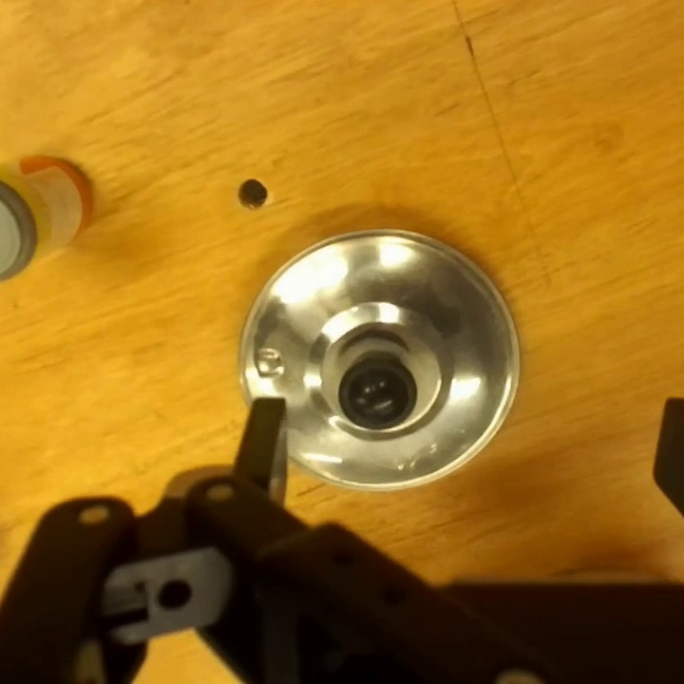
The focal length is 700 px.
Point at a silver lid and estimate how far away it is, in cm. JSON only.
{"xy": [381, 340], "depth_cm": 22.5}
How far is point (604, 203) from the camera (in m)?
0.226
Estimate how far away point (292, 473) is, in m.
0.261
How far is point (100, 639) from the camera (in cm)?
8.6
